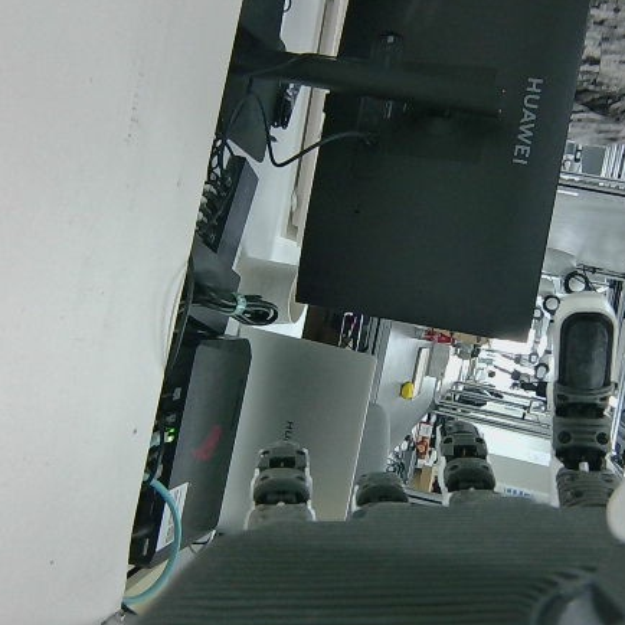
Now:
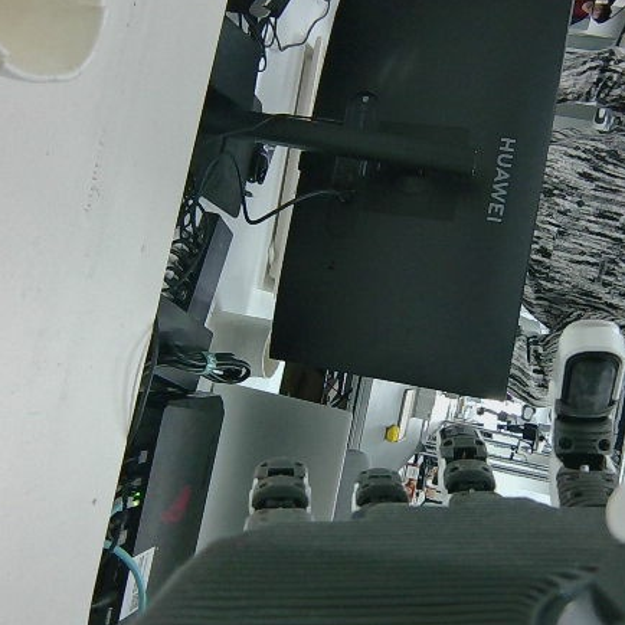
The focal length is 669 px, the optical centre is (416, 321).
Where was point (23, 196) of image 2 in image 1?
[69, 122]
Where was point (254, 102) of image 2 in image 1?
[278, 43]
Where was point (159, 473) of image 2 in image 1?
[191, 410]
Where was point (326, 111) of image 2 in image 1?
[351, 51]
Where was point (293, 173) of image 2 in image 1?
[317, 116]
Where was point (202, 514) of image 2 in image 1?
[231, 454]
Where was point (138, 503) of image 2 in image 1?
[173, 438]
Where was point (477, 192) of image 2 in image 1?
[503, 134]
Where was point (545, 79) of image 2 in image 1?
[572, 19]
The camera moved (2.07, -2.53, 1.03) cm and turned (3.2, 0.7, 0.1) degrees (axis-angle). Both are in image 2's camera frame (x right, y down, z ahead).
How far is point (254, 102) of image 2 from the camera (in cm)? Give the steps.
In image 1: (278, 43)
Lens distortion: small
Corrected for the turn = (278, 43) rotated by (-3.2, -0.7, -0.1) degrees = (272, 85)
Shift in x = 272 - 254 = 18 px
Pixels from centre = 272 - 416 = -144 px
Depth = (focal length * move right - pixels from centre * move ahead) / shift = (669 * 2.07 - (-144) * 1.03) / 18 = (1384.83 - (-148.32)) / 18 = 1533.15 / 18 = 85.2 cm
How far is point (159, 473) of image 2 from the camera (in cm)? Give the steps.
In image 1: (191, 410)
Lens distortion: small
Corrected for the turn = (191, 410) rotated by (-3.2, -0.7, -0.1) degrees = (180, 449)
Shift in y = 449 - 473 = -24 px
Pixels from centre = 449 - 321 = 128 px
Depth = (focal length * move down - pixels from centre * move ahead) / shift = (669 * (-2.53) - 128 * 1.03) / (-24) = (-1692.57 - 131.84) / (-24) = -1824.41 / (-24) = 76.0 cm
